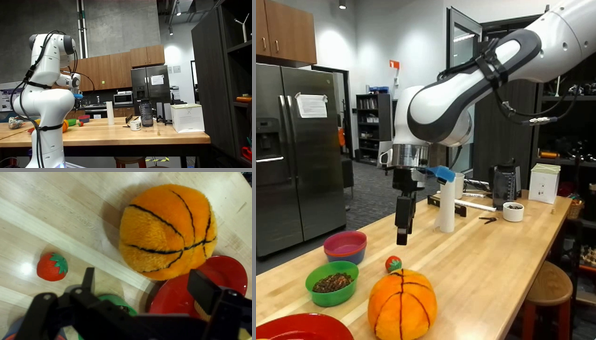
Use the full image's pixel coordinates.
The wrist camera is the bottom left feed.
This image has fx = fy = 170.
Planning a pinch grasp on the toy at (169,232): how wide is it, in mm? A rough figure will do.
Answer:
130 millimetres
